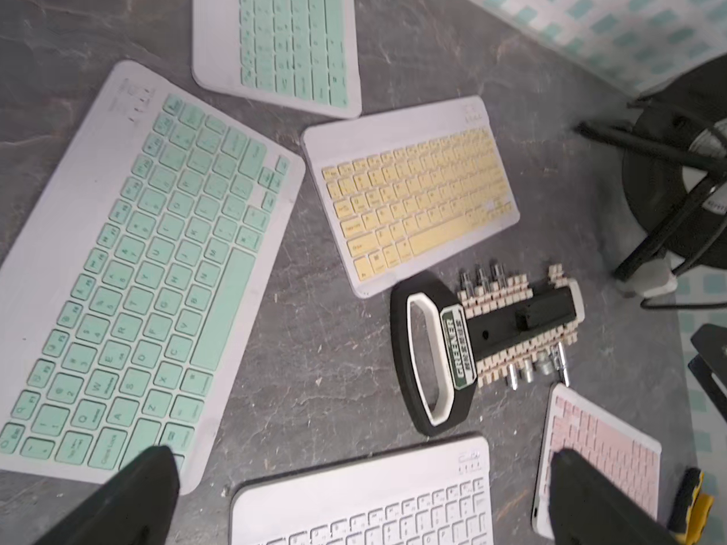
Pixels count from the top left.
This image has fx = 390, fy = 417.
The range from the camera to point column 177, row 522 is 25 cm.
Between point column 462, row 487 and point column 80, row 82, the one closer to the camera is point column 80, row 82.
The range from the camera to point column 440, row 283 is 38 cm.
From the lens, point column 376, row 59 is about 38 cm away.
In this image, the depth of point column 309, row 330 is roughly 31 cm.
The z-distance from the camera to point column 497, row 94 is 48 cm.
